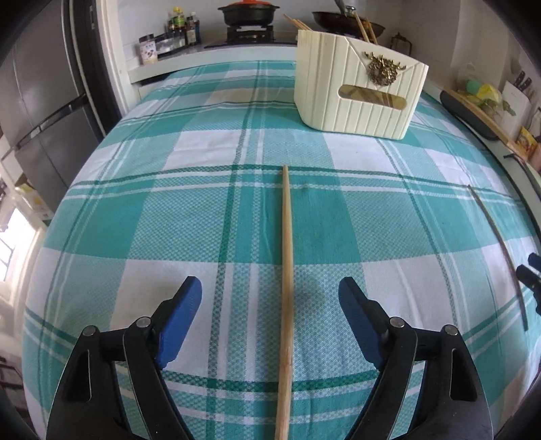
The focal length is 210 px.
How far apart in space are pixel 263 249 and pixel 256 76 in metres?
0.431

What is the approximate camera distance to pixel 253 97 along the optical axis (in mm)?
302

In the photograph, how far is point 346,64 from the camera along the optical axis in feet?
0.532

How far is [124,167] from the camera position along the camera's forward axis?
20.0cm

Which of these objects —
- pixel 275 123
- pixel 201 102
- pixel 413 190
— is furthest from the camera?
pixel 201 102

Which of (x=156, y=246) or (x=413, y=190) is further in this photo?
(x=413, y=190)

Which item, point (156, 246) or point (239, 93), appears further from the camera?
point (239, 93)

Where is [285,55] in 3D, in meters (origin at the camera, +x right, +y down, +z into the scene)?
(0.049, -0.496, 0.466)

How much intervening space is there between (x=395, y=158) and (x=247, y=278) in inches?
8.61

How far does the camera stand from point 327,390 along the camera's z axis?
88 mm

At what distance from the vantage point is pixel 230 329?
11.0cm

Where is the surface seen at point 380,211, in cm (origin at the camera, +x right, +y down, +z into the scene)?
(9.8, -1.1, 16.5)

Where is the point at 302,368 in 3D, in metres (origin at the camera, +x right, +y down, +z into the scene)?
(0.019, 0.082, 0.097)

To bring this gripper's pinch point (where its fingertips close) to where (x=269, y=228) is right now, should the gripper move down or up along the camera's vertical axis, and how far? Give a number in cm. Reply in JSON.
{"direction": "up", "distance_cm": 3.2}

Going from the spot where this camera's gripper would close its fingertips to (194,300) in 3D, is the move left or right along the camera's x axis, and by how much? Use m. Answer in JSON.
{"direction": "left", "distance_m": 0.038}

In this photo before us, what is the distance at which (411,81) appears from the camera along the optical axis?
162 mm

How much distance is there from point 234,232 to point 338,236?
7.7 cm

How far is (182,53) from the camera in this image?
1.529 feet

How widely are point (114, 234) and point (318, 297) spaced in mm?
172

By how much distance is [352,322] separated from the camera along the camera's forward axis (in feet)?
0.290

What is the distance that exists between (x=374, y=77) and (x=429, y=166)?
13.8cm

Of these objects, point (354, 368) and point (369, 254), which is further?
point (369, 254)

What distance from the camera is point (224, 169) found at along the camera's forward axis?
19.1cm

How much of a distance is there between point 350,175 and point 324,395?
0.184m

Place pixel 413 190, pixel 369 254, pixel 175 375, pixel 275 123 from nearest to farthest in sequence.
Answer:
1. pixel 175 375
2. pixel 369 254
3. pixel 413 190
4. pixel 275 123

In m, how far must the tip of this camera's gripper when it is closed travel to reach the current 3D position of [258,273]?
0.007

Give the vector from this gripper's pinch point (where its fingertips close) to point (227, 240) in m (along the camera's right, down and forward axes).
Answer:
(-0.029, -0.023, 0.015)
